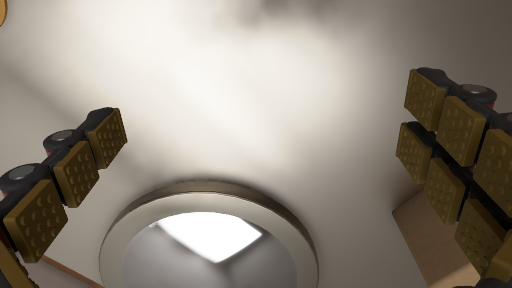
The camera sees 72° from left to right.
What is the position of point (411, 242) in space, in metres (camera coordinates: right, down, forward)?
(0.145, 0.092, 0.328)

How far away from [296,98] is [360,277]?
24.6cm

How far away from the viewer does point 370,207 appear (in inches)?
14.66

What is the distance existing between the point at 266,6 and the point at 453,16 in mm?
148

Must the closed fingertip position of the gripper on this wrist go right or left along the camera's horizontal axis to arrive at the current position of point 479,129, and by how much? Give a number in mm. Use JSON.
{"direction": "right", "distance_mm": 68}

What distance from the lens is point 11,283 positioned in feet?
0.259

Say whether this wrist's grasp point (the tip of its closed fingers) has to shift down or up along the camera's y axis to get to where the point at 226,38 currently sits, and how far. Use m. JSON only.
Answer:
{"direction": "up", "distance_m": 0.075}

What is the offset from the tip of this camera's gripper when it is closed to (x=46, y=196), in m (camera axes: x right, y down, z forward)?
(-0.069, 0.029, -0.056)

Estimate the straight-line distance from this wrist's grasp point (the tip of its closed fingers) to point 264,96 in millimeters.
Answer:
148

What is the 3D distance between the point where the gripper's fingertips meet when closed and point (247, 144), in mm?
170

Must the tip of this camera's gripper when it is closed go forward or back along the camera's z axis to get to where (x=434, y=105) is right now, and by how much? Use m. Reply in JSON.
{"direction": "back", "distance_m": 0.033}

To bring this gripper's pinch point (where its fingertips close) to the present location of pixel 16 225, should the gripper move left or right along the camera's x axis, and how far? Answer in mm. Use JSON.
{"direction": "left", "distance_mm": 70}

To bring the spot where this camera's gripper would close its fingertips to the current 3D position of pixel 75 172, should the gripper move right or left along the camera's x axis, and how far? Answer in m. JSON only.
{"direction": "left", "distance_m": 0.068}

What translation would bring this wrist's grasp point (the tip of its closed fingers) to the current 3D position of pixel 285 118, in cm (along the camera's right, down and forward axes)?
(2.5, -1.1, 15.5)

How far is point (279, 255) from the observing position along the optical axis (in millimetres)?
380

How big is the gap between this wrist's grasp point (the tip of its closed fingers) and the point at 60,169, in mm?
87

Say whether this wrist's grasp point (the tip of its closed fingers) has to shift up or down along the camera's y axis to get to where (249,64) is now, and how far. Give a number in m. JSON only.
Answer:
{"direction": "up", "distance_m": 0.056}

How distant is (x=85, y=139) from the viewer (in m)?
0.145

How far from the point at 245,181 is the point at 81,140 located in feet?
0.752

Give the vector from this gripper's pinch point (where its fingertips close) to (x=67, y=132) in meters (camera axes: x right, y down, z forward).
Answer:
(-0.078, 0.007, -0.027)
